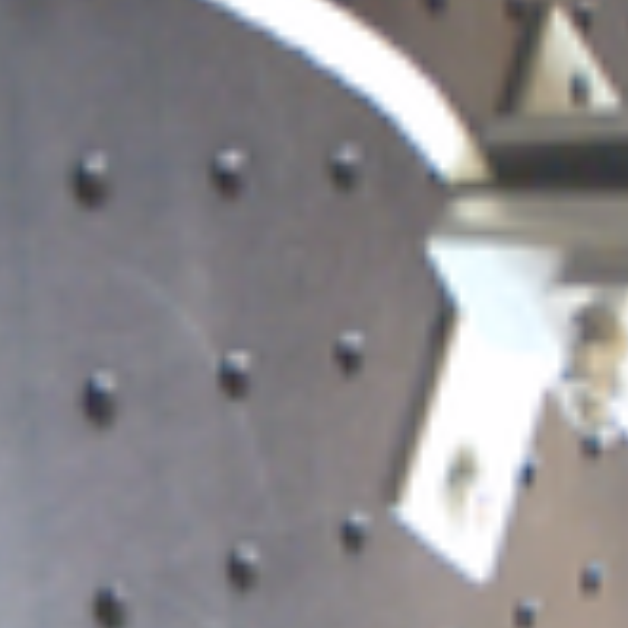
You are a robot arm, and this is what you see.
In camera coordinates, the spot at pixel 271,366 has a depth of 16.4 cm.
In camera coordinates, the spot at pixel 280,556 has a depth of 16.7 cm.
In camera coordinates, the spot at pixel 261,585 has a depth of 16.5 cm.
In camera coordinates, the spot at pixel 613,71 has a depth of 22.3 cm.
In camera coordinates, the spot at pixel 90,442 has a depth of 14.4 cm.
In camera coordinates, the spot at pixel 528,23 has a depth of 20.3 cm.
